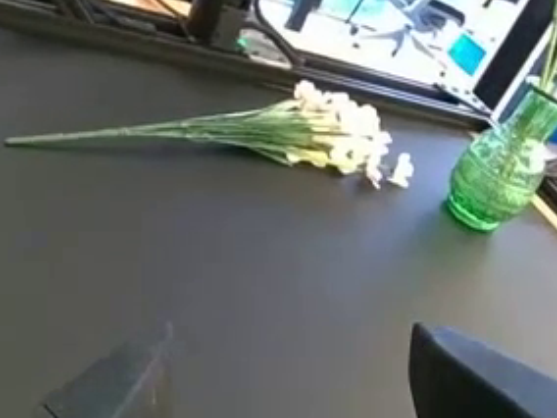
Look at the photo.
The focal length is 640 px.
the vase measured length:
0.133 metres
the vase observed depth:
0.564 metres
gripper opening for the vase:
0.065 metres
